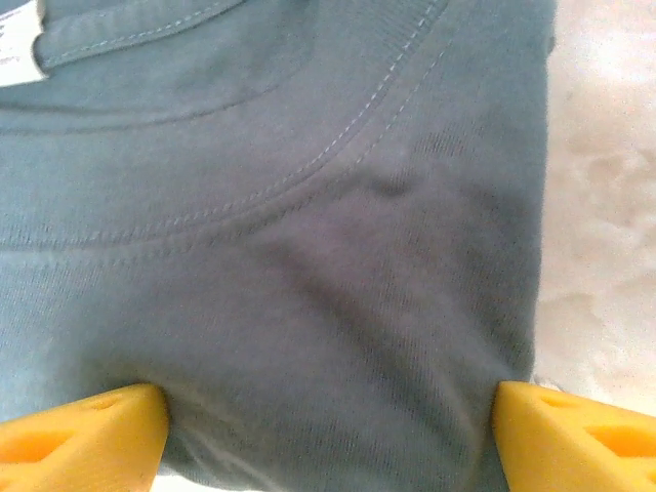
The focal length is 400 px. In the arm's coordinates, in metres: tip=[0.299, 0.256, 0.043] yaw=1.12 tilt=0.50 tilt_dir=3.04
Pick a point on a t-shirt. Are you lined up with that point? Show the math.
T-shirt: at (272, 202)
Spot straight below the gripper: (330, 402)
Offset right in the image ~ -0.015 m
Offset up in the image ~ 0.048 m
Image right, in the arm's axes = (cos(yaw), sin(yaw)) = (cos(1.12), sin(1.12)) = (0.436, 0.900)
Image up, in the arm's axes = (-sin(yaw), cos(yaw)) = (-0.900, 0.436)
Move = offset right * image right + offset up * image up = -0.015 * (0.436, 0.900) + 0.048 * (-0.900, 0.436) = (-0.050, 0.007) m
Target = tip + move = (0.299, 0.256) + (-0.050, 0.007) = (0.249, 0.263) m
Length of the move = sqrt((-0.050)**2 + 0.007**2) = 0.050 m
Lined up (within 0.02 m)? 0.050 >= 0.02, so no
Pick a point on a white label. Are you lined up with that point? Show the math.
White label: at (22, 28)
Spot straight below the gripper: (330, 402)
Offset right in the image ~ -0.087 m
Offset up in the image ~ 0.098 m
Image right, in the arm's axes = (cos(yaw), sin(yaw)) = (cos(1.12), sin(1.12)) = (0.436, 0.900)
Image up, in the arm's axes = (-sin(yaw), cos(yaw)) = (-0.900, 0.436)
Move = offset right * image right + offset up * image up = -0.087 * (0.436, 0.900) + 0.098 * (-0.900, 0.436) = (-0.126, -0.036) m
Target = tip + move = (0.299, 0.256) + (-0.126, -0.036) = (0.173, 0.220) m
Length of the move = sqrt((-0.126)**2 + (-0.036)**2) = 0.131 m
Lined up (within 0.02 m)? 0.131 >= 0.02, so no
